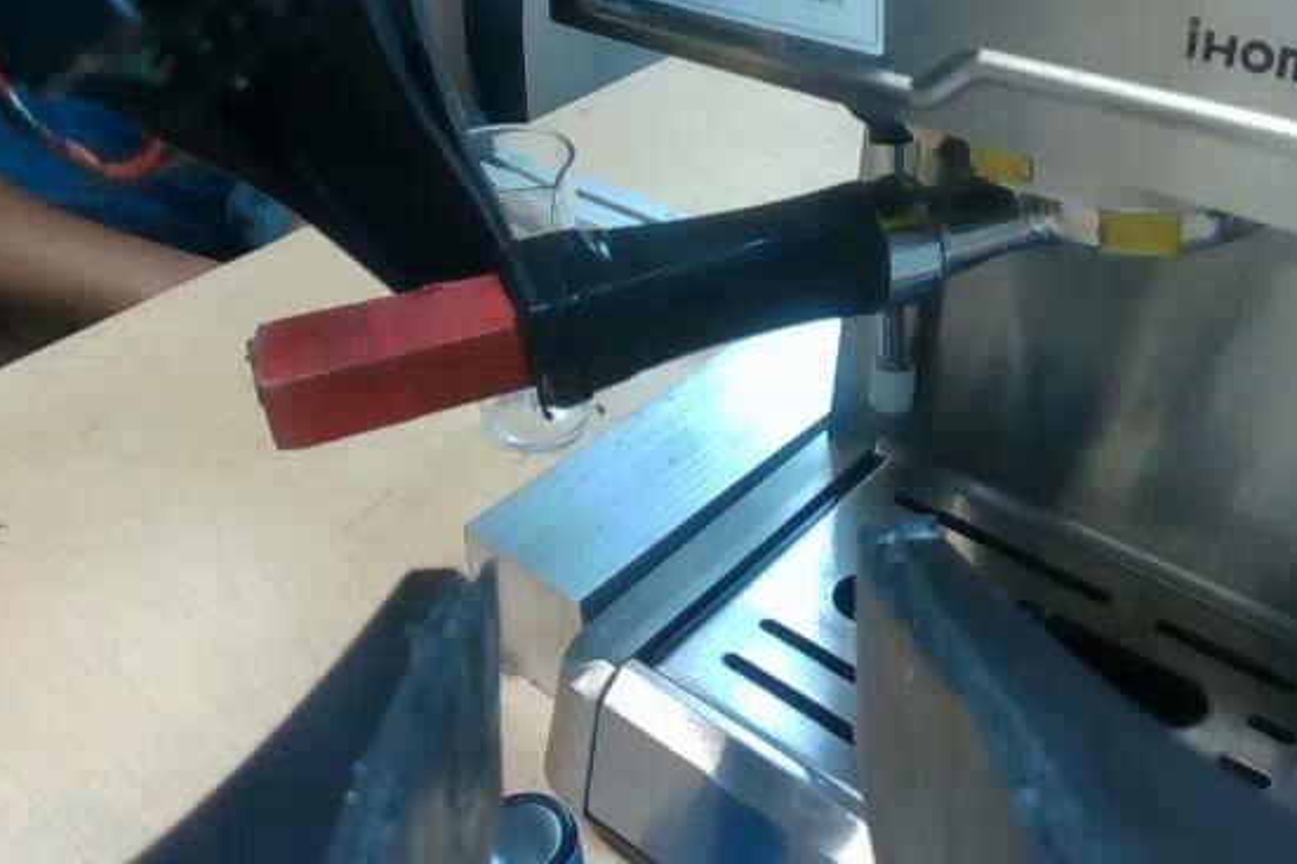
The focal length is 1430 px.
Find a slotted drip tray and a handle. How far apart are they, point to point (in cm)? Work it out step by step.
Slotted drip tray: pixel (1286, 721), depth: about 34.2 cm
Handle: pixel (613, 304), depth: about 26.2 cm
Difference across the image: about 18.4 cm
Depth difference = 34.2 - 26.2 = 8.0 cm
Straight-line distance = sqrt(difference across the image^2 + depth difference^2) = sqrt(18.4^2 + 8.0^2) = 20.1 cm
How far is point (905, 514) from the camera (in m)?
0.410
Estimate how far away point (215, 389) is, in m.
0.589
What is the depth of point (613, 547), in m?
0.415
